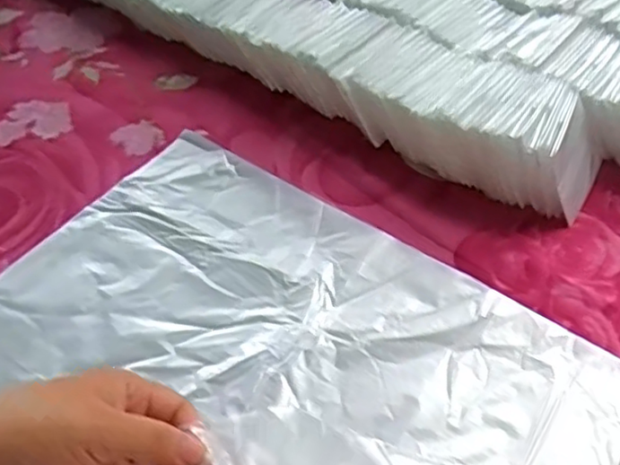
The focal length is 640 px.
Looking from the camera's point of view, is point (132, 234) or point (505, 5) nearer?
point (132, 234)

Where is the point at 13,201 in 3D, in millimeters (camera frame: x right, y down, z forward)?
(-212, -22, 491)

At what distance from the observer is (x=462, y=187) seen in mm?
474

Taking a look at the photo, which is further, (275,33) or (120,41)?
(120,41)

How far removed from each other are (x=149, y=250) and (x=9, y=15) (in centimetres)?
31.8

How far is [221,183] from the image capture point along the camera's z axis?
19.30 inches

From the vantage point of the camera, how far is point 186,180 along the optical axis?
49.3 centimetres

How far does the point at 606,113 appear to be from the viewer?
45.9 centimetres

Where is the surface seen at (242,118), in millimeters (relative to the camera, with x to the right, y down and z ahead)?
(-55, -95, 543)

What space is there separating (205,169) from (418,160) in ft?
0.531

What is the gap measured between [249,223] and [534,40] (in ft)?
0.884

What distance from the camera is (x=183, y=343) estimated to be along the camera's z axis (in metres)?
0.404

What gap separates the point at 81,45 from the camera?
0.601 meters

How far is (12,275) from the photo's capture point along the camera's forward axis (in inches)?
17.63

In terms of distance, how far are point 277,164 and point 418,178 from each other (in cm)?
10.8

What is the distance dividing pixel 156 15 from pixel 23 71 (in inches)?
4.76

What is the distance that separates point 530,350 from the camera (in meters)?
0.383

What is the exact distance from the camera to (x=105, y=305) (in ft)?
1.407

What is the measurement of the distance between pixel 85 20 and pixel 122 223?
0.252 metres

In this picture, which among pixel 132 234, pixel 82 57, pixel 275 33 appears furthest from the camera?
pixel 82 57

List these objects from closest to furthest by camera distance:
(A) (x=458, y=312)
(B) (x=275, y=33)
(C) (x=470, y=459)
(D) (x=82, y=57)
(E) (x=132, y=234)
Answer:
(C) (x=470, y=459)
(A) (x=458, y=312)
(E) (x=132, y=234)
(B) (x=275, y=33)
(D) (x=82, y=57)

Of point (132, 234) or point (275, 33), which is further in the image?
point (275, 33)

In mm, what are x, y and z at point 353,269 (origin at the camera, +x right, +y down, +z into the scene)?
(30, 25, 425)
